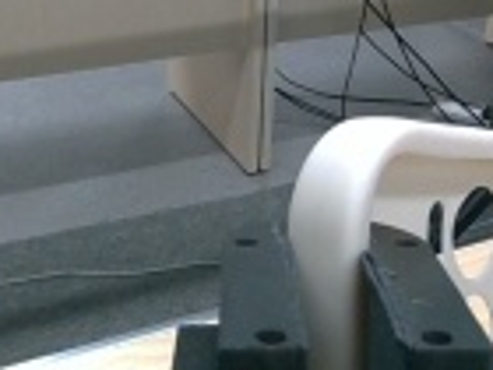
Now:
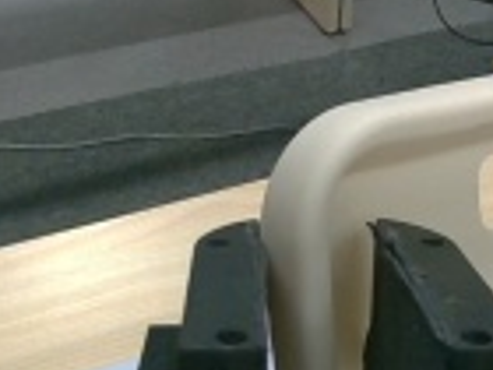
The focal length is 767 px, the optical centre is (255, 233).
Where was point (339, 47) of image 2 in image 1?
[260, 186]
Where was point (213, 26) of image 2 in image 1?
[140, 166]
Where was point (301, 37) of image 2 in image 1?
[223, 176]
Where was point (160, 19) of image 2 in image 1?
[89, 159]
